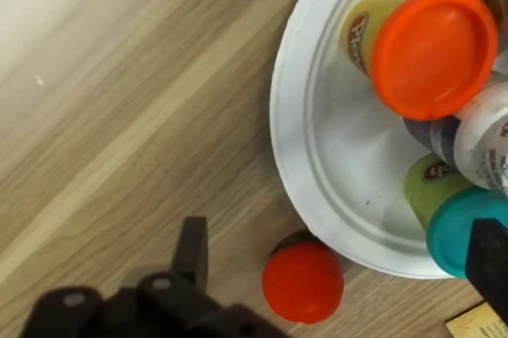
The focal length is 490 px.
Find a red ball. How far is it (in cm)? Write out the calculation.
Pixel: (304, 283)
Edges: (272, 251), (333, 312)
Apparent size = sqrt((333 - 272)**2 + (312 - 251)**2) = 86 px
Real size ~ 4.5 cm
Distance = focal length * real size / apparent size = 490 * 4.5 / 86 = 25.6 cm
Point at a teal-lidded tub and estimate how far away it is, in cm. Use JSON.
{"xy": [452, 233], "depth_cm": 22.9}
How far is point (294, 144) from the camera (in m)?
0.24
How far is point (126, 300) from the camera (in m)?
0.12
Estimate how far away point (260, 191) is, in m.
0.27
